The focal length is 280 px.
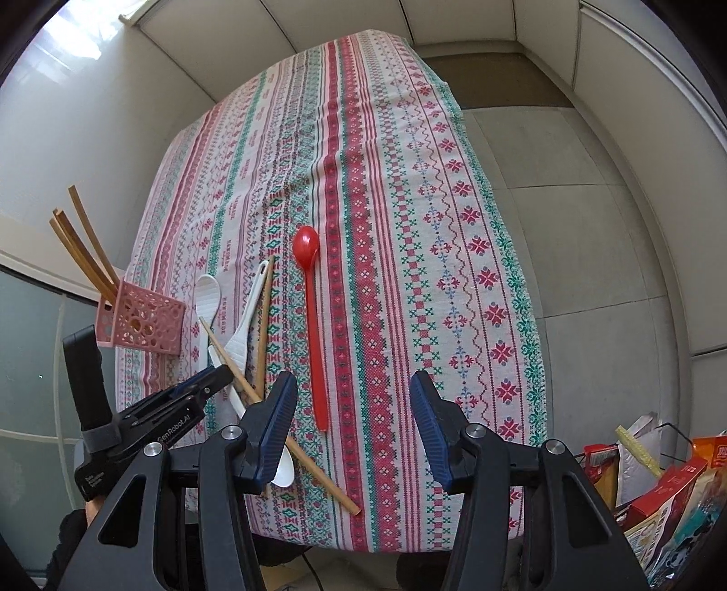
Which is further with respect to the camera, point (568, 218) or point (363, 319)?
point (568, 218)

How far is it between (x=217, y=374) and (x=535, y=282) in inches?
21.30

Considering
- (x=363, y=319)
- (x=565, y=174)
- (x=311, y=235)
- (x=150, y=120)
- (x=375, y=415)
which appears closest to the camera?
(x=375, y=415)

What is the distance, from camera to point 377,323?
0.727 ft

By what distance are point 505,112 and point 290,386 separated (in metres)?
0.870

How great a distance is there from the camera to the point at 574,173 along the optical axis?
46.3cm

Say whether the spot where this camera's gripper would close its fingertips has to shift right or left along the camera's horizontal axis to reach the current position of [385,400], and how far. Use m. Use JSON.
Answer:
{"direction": "right", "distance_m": 0.022}

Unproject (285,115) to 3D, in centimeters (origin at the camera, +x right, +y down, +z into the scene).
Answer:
(-10.7, -29.5, 34.6)

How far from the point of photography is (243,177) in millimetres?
336

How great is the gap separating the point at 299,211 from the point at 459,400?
235 millimetres

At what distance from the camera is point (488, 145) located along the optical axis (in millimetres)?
558

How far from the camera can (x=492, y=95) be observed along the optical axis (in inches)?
23.16

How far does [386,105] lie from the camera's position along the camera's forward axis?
0.916ft

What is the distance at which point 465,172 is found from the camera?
0.221m

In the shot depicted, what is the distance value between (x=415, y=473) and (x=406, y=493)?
20 millimetres

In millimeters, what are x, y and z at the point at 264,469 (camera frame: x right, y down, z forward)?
(-26, 47, 67)

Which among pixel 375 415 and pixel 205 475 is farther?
pixel 375 415

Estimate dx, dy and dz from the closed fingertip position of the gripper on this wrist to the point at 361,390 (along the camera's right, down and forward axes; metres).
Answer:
(0.004, 0.029, 0.084)

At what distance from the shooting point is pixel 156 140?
0.578 meters

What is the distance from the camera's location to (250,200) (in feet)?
1.010

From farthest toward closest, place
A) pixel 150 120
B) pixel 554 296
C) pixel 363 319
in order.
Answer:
1. pixel 150 120
2. pixel 554 296
3. pixel 363 319

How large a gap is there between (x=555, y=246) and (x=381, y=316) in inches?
18.73

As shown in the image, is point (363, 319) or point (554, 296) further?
point (554, 296)

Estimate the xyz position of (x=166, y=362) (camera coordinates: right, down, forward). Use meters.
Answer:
(-0.249, 0.073, 0.303)

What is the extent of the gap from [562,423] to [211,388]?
1.838ft

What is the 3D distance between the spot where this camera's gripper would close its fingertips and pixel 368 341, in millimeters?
92

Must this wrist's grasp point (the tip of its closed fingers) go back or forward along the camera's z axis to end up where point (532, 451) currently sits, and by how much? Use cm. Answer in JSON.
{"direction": "back", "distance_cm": 6.5}
